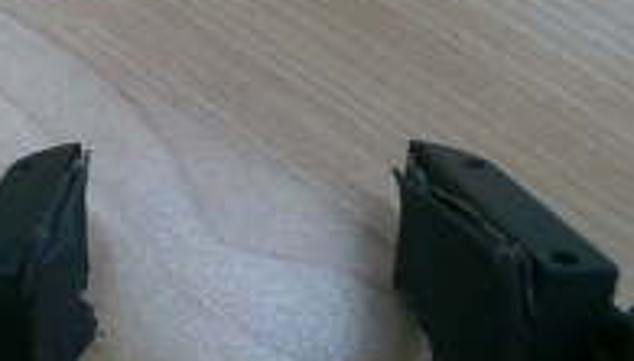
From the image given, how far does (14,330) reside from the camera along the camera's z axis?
0.063 meters

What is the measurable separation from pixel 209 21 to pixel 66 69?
2.8cm

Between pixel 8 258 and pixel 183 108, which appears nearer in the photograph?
pixel 8 258

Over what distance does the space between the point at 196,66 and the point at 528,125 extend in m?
0.058

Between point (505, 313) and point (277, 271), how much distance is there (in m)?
0.045

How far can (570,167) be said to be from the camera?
0.127 metres

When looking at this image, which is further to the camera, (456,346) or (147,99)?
(147,99)

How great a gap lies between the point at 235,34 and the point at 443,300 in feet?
0.213

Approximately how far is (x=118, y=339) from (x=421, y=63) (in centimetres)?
7.1

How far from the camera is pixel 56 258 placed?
0.073 meters

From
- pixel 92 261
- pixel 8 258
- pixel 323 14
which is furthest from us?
pixel 323 14

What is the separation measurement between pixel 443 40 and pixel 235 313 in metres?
0.063

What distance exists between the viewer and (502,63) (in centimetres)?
13.3

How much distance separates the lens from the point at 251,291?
110mm

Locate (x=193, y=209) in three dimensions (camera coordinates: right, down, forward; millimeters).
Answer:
(-20, 5, 113)

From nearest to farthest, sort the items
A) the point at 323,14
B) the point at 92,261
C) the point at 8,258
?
1. the point at 8,258
2. the point at 92,261
3. the point at 323,14

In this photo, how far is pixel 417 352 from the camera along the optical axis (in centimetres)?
11.1

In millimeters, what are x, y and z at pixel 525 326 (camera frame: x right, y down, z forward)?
(19, 14, 73)

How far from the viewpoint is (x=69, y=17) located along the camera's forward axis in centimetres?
12.3

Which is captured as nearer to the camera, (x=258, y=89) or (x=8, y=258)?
(x=8, y=258)

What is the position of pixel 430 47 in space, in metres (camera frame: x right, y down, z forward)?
(0.020, -0.024, 0.132)

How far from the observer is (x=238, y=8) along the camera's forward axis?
129 mm

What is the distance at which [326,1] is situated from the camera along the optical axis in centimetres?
13.3
